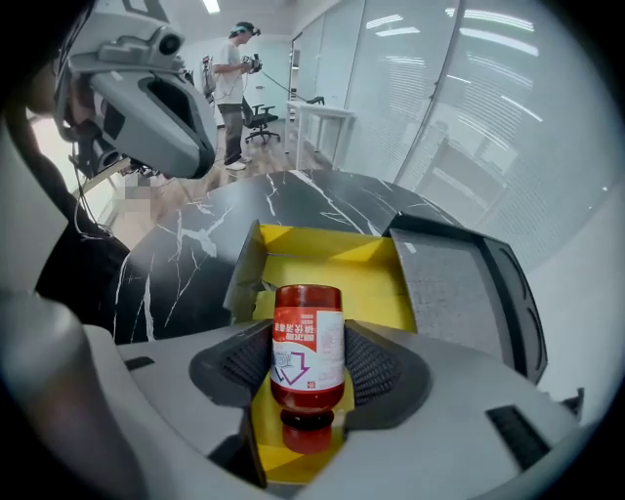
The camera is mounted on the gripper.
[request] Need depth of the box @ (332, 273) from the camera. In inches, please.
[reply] 6.2 in
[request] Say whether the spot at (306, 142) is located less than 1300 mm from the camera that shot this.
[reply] no
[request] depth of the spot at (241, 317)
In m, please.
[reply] 0.104 m
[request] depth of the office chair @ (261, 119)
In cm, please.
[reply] 187.3 cm
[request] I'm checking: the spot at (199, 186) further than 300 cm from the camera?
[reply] no
